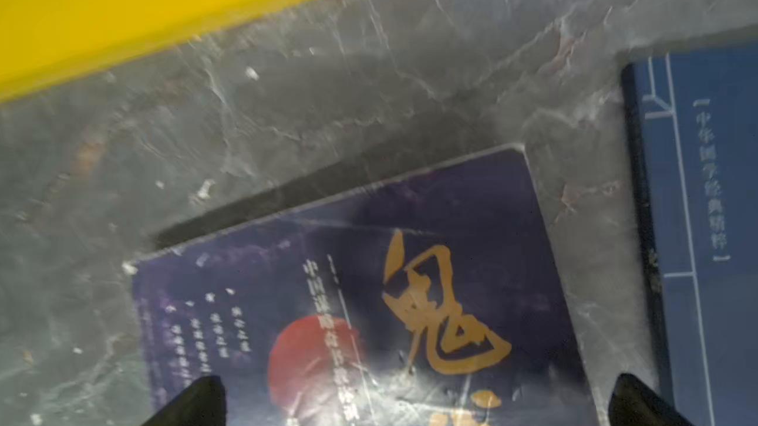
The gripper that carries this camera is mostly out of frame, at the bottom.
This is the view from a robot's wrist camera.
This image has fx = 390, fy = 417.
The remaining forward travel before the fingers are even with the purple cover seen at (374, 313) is 1.4 inches.
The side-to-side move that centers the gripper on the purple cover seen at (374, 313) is 0.6 inches to the left.
